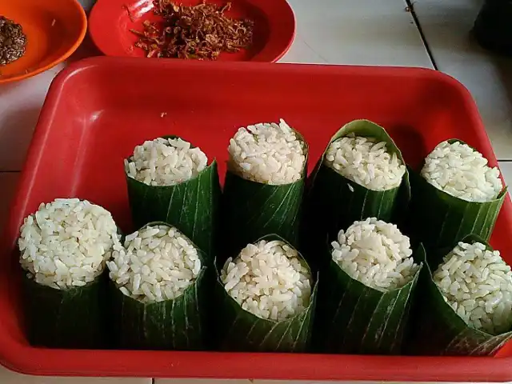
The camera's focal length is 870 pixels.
what is distance between the banana leaf wrap at (349, 194) and the steamed rice portion at (67, 242)
Measure in mm.

170 mm

The banana leaf wrap at (349, 194) width (mm)?

63 mm

Before the grasp: does the steamed rice portion at (67, 242) fit within a 100 mm grip aperture? (Y/N)

Y

How far does the banana leaf wrap at (349, 194) lie from the point of view of this shot (mm)?

527 mm

